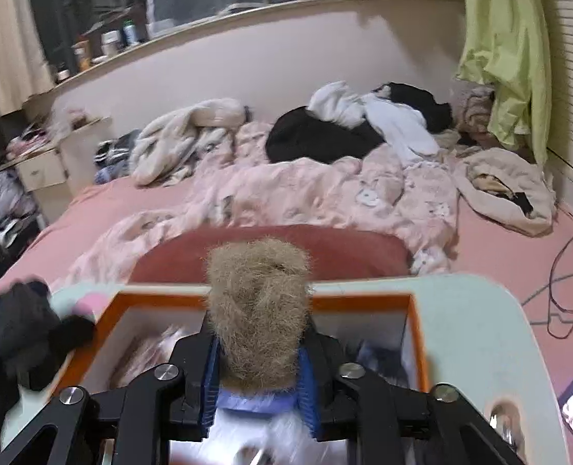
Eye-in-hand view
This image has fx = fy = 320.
Operator: Kindly provide the distance between the pink bed near 511,257 and the orange-rimmed open cardboard box near 419,339.
a. 101.7 cm b. 27.1 cm c. 52.5 cm
Robot: c
Operator: Range to the dark red cushion near 346,254?
a. 35.1 cm b. 23.3 cm c. 15.5 cm d. 52.9 cm
Robot: a
Operator: I want to know how far the pink bed near 511,257 is from the camera.
a. 52.5 cm b. 101.1 cm c. 27.2 cm
Robot: a
Operator: Check which of the spot at 225,33 and the spot at 100,444 is farther from the camera.
a. the spot at 225,33 b. the spot at 100,444
Robot: a
Operator: What's the extra depth of the spot at 281,90 beyond the spot at 343,131?
a. 94.5 cm b. 46.3 cm c. 193.0 cm d. 22.7 cm
Robot: d
Operator: How far is the dark red cushion near 346,254 to the spot at 343,131?
a. 70.7 cm b. 105.3 cm
Robot: a
Operator: What's the z-distance of the pale mint-green desk near 486,324 from the camera?
a. 14.8 cm b. 55.9 cm c. 23.0 cm d. 35.9 cm
Robot: c
Operator: The spot at 388,156 vs the orange-rimmed open cardboard box near 419,339: is the first one farther from the camera?
a. Yes b. No
Robot: a
